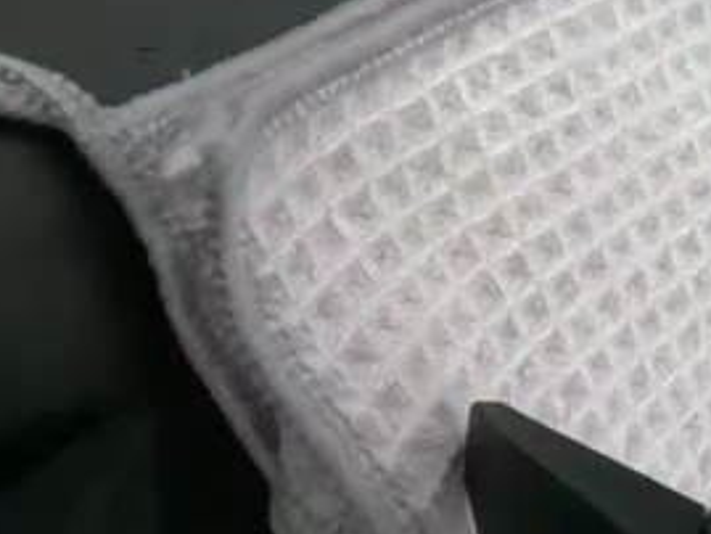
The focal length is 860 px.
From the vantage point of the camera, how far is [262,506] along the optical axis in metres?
0.116

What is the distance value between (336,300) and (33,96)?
0.044 m

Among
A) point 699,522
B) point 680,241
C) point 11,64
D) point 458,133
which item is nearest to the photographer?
point 699,522

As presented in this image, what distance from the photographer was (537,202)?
0.418 ft

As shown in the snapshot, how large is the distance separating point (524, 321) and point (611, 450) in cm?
2.5

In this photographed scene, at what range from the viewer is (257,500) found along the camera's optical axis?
11.6 centimetres

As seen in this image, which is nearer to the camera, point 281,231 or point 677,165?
point 281,231

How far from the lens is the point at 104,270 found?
0.107 meters

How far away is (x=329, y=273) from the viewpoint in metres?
0.106

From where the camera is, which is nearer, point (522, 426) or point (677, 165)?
point (522, 426)

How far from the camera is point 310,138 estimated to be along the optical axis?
10.6cm

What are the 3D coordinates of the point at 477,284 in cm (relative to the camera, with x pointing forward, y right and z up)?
(12.0, 1.6, -0.2)

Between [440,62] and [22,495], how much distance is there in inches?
3.05

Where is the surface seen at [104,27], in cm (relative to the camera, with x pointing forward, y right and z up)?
(10.9, -3.3, 3.1)

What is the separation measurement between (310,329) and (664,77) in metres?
0.079

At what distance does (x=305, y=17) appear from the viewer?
0.125 m

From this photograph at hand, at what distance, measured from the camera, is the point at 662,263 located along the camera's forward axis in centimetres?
14.2

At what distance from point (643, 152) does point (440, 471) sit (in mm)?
64

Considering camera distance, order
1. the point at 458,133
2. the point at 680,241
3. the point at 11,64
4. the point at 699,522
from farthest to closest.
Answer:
the point at 680,241
the point at 458,133
the point at 11,64
the point at 699,522

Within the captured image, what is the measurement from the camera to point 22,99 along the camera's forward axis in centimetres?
9.8

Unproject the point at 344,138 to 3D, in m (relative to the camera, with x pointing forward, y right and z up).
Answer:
(0.109, -0.002, 0.016)

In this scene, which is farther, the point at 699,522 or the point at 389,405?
the point at 389,405
